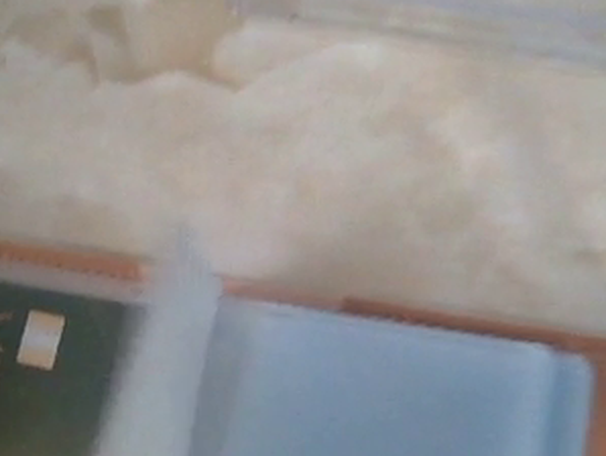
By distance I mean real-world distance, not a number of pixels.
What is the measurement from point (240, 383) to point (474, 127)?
71 millimetres

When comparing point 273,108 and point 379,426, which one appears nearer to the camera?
point 379,426

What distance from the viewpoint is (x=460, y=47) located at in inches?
6.83

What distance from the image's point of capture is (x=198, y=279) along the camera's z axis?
0.545ft

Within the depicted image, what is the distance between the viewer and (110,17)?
19.4 cm

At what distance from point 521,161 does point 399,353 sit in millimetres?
47

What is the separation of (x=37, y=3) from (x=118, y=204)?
60mm

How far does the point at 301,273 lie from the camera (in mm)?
164

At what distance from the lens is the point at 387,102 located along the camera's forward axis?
0.567 ft

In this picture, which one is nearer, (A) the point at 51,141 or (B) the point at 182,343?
(B) the point at 182,343

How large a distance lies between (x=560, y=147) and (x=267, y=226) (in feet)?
0.199

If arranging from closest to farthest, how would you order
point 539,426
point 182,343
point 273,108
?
point 539,426 < point 182,343 < point 273,108

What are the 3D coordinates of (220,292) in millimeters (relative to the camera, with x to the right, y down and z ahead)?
(-17, 13, 165)

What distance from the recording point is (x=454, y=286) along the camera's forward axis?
6.18 inches

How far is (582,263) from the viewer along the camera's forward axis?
154mm

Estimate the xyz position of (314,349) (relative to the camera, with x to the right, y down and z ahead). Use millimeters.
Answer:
(2, 23, 150)

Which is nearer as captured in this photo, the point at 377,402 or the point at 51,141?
the point at 377,402

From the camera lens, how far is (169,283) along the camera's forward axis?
0.167 m

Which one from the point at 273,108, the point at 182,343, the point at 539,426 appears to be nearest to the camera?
the point at 539,426

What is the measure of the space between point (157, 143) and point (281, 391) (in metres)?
0.066

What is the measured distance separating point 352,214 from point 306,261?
0.014 m

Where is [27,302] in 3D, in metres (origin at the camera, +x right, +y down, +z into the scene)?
(-0.059, 0.016, 0.167)

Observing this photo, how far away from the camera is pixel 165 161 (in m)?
0.178
